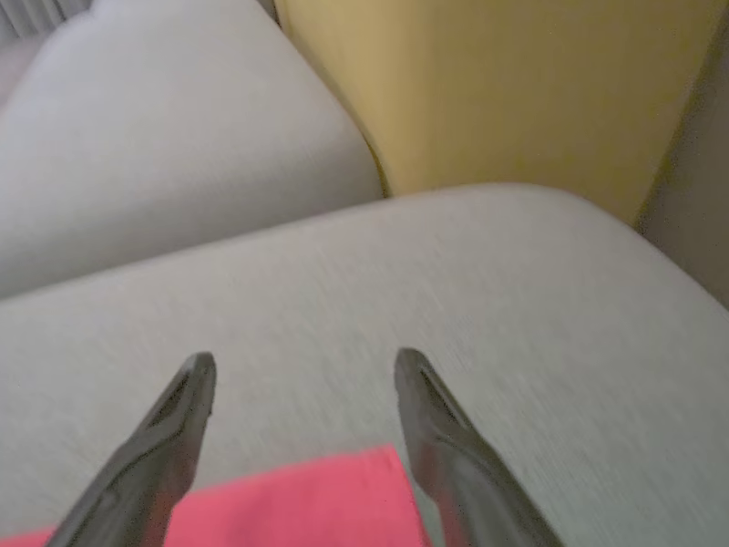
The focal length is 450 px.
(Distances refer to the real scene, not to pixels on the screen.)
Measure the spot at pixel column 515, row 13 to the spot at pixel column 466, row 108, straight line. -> Just about 80 mm.
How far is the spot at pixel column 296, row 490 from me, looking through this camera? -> Close to 174 mm.
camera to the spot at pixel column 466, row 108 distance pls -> Roughly 454 mm from the viewpoint.
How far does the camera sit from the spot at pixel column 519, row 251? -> The spot at pixel column 519, row 251 sits about 320 mm away.
